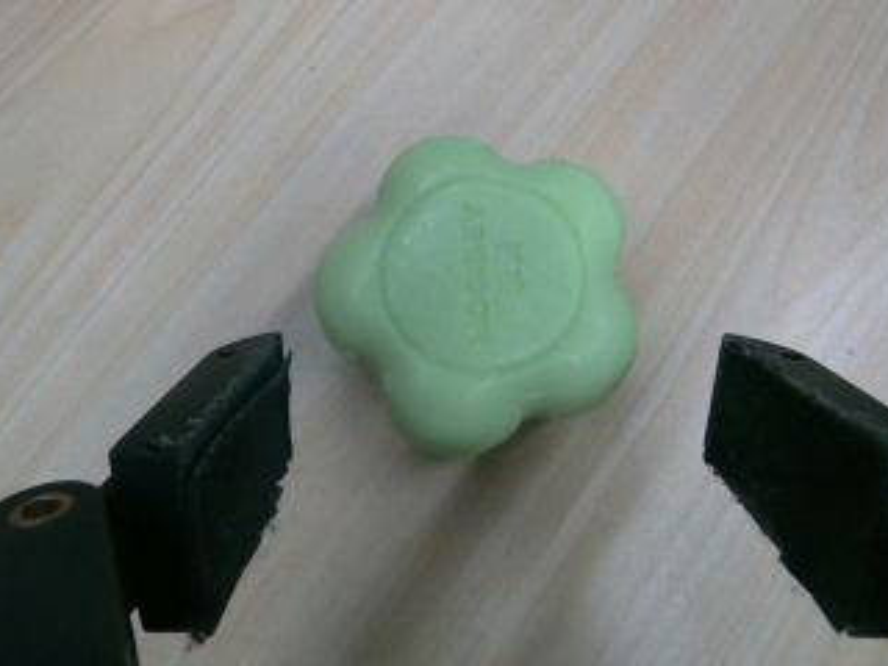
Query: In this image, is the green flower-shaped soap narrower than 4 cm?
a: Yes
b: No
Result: b
